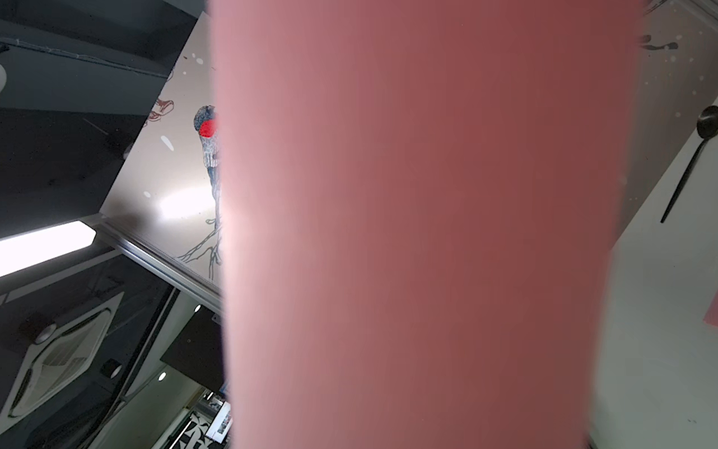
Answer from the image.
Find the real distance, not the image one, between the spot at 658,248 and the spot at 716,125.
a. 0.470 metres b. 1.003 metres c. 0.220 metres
c.
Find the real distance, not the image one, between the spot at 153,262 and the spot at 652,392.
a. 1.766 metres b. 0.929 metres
b.
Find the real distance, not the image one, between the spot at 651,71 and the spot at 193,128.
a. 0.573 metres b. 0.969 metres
b.
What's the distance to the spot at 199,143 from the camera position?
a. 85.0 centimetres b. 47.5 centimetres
a.
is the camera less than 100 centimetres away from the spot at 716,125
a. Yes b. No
a.
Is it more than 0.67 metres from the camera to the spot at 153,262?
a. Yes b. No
a.
